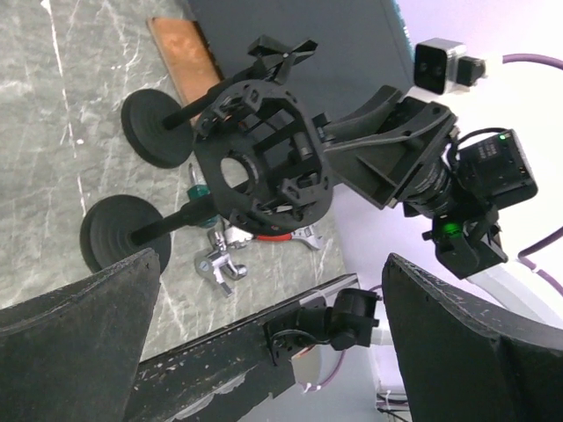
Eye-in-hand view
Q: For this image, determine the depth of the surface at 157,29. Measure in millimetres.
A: 553 mm
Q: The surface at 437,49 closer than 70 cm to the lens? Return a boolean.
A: true
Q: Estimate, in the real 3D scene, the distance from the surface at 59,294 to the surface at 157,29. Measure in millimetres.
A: 552 mm
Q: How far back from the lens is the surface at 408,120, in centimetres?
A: 31.4 cm
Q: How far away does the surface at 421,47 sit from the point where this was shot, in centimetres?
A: 33.9 cm
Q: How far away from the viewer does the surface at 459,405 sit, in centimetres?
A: 8.2 cm
